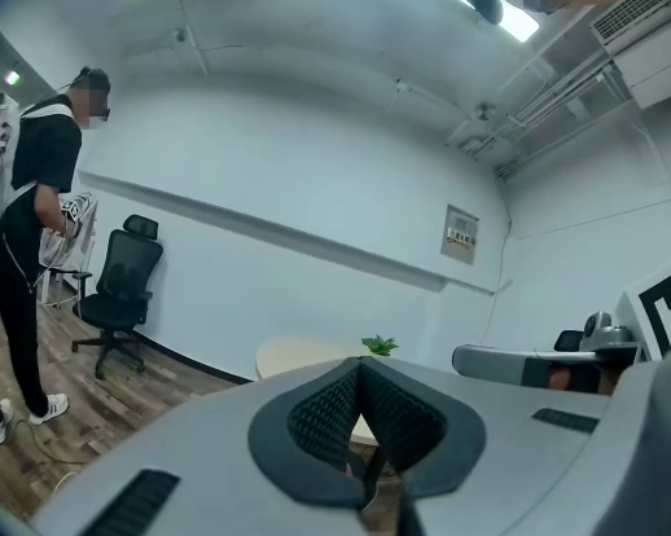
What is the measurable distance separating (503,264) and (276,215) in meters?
2.447

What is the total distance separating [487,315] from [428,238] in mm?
1147

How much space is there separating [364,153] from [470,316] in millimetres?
1982

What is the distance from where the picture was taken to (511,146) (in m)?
1.504

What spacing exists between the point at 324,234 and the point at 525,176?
2.583m

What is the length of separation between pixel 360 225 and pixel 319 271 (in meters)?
0.527

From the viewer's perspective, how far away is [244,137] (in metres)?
1.529

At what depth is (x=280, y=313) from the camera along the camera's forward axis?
161.9cm

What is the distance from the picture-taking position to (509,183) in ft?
6.171

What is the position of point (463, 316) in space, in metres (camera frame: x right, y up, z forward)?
(1.310, -0.513, 1.748)

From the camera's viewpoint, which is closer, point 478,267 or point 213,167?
point 213,167

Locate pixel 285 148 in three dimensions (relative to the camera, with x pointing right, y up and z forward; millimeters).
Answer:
(-461, 1068, 1573)

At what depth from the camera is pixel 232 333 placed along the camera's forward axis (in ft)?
5.132

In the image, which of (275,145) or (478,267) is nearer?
(275,145)

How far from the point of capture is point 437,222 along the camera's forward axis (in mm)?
1723

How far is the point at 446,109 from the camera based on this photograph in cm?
143.0

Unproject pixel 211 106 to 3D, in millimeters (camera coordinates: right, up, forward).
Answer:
(-1310, 1639, 1497)

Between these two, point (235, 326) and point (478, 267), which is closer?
point (235, 326)

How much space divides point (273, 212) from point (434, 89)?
185.9cm

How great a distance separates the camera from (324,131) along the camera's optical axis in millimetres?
1626

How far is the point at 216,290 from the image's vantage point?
1.565m
